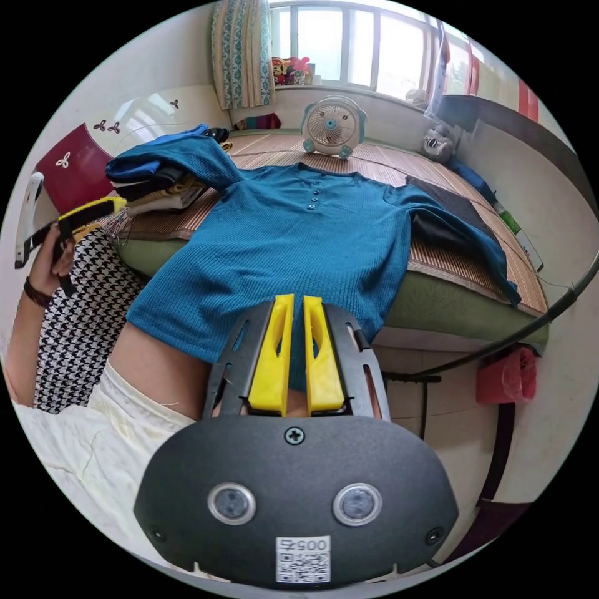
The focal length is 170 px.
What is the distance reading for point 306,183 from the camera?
1.609 feet

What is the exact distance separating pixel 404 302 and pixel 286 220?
0.335m

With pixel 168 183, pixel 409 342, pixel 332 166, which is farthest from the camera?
pixel 409 342

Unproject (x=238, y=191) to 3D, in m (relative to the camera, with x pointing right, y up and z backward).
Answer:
(-0.185, 0.319, -0.425)

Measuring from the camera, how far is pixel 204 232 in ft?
1.213

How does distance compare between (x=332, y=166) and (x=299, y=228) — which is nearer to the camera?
(x=299, y=228)

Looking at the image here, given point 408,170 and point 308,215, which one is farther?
point 408,170

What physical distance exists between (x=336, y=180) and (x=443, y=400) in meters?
1.100

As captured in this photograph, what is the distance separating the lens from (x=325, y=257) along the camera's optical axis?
0.325 metres

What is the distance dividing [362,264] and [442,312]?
24.0 cm

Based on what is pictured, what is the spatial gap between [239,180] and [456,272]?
65.1cm

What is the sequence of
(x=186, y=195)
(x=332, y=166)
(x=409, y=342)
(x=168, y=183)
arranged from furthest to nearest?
(x=409, y=342), (x=332, y=166), (x=186, y=195), (x=168, y=183)

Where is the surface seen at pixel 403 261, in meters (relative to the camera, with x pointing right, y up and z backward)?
(0.212, 0.087, -0.324)

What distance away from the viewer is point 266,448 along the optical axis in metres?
0.041

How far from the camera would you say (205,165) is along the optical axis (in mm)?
359

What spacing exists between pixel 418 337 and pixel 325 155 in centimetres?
95.4

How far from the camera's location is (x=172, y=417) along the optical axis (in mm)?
182

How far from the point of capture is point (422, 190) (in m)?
0.429

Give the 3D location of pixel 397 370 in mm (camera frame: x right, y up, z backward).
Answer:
(445, -320, -710)

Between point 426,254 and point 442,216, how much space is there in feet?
0.419

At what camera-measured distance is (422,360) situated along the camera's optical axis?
0.724 m

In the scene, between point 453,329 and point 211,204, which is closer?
point 453,329

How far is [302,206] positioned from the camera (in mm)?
422
